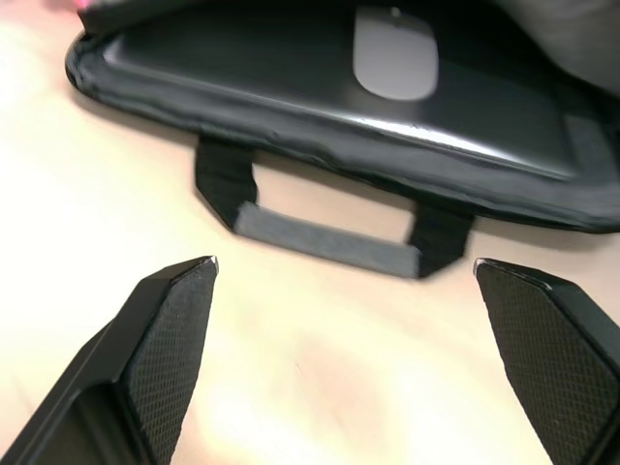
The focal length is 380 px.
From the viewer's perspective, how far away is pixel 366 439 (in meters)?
0.133

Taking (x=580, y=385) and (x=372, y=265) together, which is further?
(x=372, y=265)

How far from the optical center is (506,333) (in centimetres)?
8.7

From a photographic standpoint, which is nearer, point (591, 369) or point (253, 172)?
point (591, 369)

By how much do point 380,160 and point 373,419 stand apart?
0.389 feet

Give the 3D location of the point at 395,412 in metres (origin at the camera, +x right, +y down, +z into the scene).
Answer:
(0.031, 0.065, 0.139)

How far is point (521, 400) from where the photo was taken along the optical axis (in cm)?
7.9

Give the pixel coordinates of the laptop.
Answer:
(290,88)

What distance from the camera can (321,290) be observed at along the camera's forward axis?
0.168 meters

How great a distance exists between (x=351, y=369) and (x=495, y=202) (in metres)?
0.111

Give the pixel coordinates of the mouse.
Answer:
[395, 61]

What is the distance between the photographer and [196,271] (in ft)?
0.282

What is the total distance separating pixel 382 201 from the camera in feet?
0.664

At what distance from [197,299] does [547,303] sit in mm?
73

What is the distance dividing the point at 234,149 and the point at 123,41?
103 mm

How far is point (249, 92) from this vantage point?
0.209 metres

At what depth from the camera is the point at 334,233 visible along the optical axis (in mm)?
186

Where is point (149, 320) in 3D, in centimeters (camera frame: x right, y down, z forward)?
(-2.8, 1.5, 6.5)
